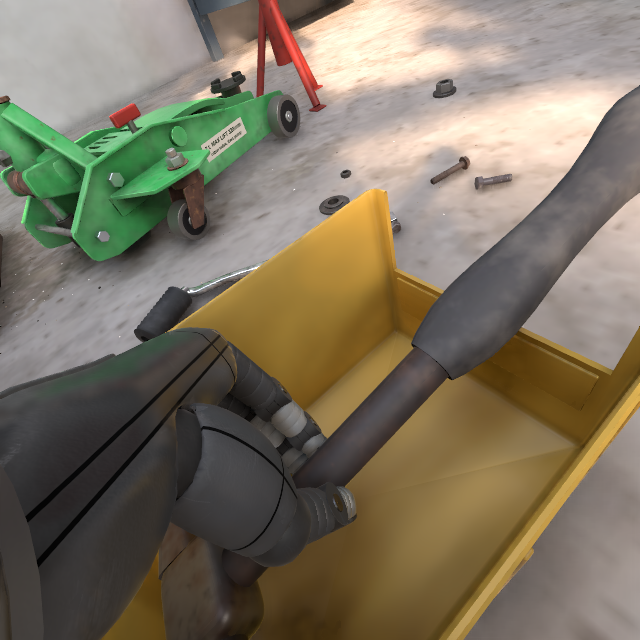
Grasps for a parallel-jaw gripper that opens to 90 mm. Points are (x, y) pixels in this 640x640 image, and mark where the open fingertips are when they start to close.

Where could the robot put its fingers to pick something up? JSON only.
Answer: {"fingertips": [[438, 165], [462, 182]]}

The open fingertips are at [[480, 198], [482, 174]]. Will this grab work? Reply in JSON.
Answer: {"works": true}

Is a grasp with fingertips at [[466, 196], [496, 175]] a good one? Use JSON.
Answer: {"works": false, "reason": "slips"}

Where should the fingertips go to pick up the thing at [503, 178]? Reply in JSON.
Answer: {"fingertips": [[483, 173], [488, 198]]}

